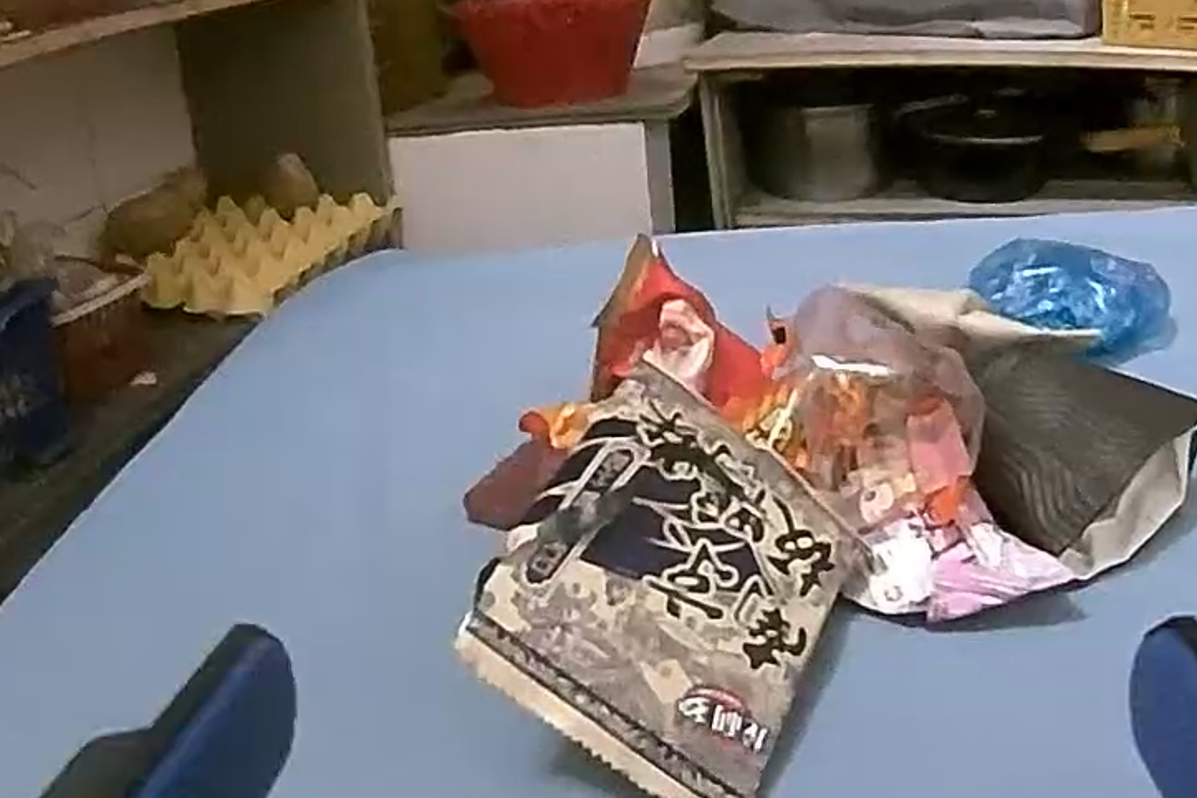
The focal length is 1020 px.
Question: Using clock directions with 12 straight ahead, is the dark foil pouch nearer 9 o'clock or 3 o'clock for someone behind the camera facing the same way?
Answer: 3 o'clock

Question: Would the blue plastic bag at (1070, 293) have to move rightward in the picture to reach its centre?
Answer: no

